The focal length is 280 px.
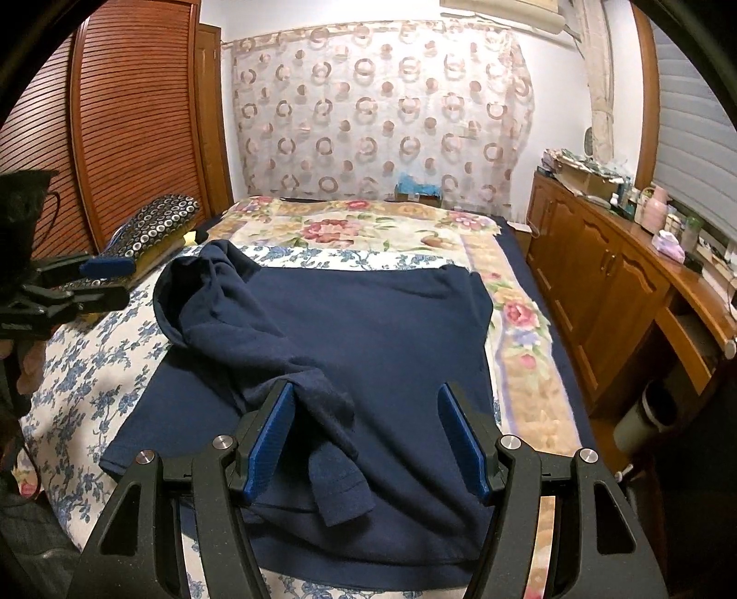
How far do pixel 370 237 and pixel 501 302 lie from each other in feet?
1.85

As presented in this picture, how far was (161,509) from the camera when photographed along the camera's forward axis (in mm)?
52

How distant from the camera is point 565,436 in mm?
445

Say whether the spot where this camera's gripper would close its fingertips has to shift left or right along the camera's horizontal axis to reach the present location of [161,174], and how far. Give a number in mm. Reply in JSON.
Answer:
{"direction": "left", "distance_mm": 864}

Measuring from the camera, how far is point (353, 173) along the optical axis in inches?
77.82

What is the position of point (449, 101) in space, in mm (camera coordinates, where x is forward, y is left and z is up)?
(1515, -581, 1505)

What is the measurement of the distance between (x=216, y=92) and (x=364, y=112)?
1.13 m

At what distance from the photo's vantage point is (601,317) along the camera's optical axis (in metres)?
1.03

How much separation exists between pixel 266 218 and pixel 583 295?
1.63 m

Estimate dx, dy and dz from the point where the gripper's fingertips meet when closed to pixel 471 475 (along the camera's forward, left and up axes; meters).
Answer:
(-0.055, -0.030, -0.008)

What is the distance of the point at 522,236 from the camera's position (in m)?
1.84

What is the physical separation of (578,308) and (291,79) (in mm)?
2389

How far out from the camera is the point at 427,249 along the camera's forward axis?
1033 millimetres

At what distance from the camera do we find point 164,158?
2.972 feet

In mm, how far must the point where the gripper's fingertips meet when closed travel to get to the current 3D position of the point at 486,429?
59

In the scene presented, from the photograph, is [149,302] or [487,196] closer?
[149,302]

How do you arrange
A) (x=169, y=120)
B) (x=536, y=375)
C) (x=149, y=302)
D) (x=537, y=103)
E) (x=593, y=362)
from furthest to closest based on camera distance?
(x=537, y=103), (x=593, y=362), (x=169, y=120), (x=536, y=375), (x=149, y=302)

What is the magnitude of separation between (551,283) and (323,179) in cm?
177.1

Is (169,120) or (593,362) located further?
(593,362)

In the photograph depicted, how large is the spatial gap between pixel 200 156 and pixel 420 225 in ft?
3.72

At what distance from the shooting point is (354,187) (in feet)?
6.71

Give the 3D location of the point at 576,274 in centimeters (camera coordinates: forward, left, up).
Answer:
(125.9, -113.5, 26.3)

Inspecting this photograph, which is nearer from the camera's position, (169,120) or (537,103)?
(169,120)

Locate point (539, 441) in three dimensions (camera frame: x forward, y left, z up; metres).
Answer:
(0.445, -0.323, -0.216)

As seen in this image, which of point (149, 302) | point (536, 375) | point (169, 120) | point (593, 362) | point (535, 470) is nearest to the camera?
point (535, 470)

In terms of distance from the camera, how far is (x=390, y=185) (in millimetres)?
1990

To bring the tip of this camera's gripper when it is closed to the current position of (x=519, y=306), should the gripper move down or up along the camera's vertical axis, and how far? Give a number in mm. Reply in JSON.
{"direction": "up", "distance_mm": 86}
